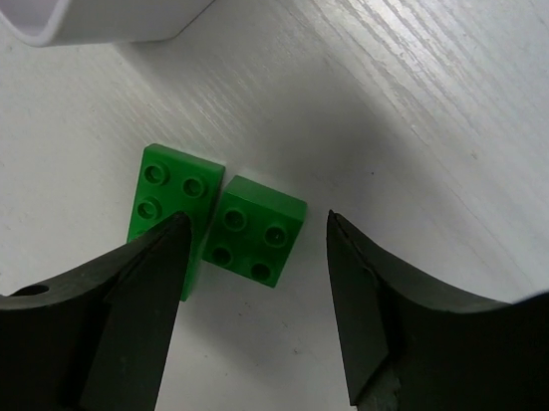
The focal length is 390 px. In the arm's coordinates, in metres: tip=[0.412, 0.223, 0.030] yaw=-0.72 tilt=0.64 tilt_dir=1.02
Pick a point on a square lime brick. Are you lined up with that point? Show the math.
Square lime brick: at (257, 222)
Spot straight below the gripper: (257, 221)
Offset right in the picture ≈ 0.002 m
Offset up in the picture ≈ 0.001 m
Picture right, in the arm's axes = (cos(yaw), sin(yaw)) = (cos(-0.72), sin(-0.72)) = (0.752, -0.659)
Picture up, in the arm's axes = (-sin(yaw), cos(yaw)) = (0.659, 0.752)
Move = offset right * picture right + offset up * picture up = 0.002 * (0.752, -0.659) + 0.001 * (0.659, 0.752) = (0.002, -0.001) m
New position = tip + move = (0.412, 0.223) + (0.002, -0.001) = (0.414, 0.222) m
Distance to move = sqrt(0.002^2 + (-0.001)^2) = 0.002 m
Lined up (within 0.02 m)? 0.002 < 0.02, so yes
